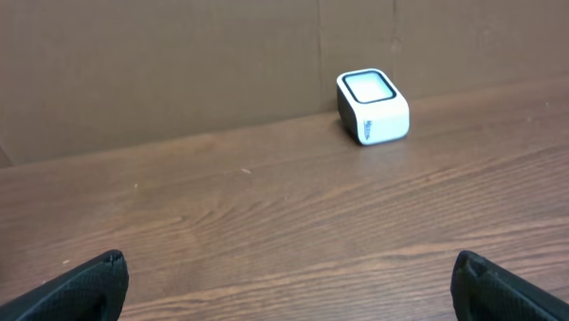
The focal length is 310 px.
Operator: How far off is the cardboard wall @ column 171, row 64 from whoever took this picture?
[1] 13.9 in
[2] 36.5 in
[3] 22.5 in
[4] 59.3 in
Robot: 3
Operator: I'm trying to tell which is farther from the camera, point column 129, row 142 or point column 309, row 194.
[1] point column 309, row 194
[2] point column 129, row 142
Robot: 2
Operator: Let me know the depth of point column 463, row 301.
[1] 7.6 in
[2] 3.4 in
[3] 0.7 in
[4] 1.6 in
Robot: 2
